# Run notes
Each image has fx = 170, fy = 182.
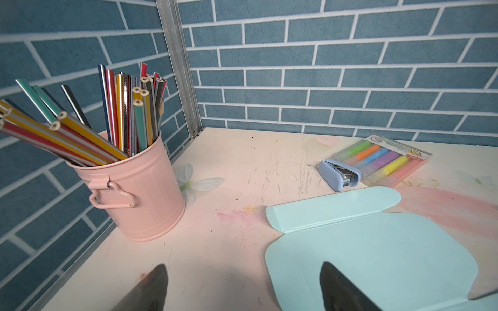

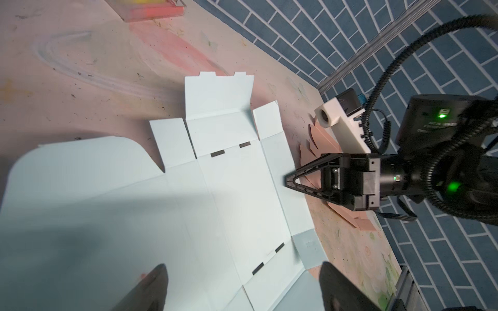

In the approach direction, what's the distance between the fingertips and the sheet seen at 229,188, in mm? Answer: 125 millimeters
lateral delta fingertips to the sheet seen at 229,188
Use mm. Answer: 14 millimeters to the left
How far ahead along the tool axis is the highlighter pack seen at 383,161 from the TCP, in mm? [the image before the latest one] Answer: 218 millimeters
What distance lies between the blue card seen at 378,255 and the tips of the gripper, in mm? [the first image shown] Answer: 198 millimeters
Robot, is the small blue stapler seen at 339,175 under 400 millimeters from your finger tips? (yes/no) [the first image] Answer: yes
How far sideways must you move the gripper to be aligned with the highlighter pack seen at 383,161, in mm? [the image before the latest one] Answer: 253 millimeters to the right
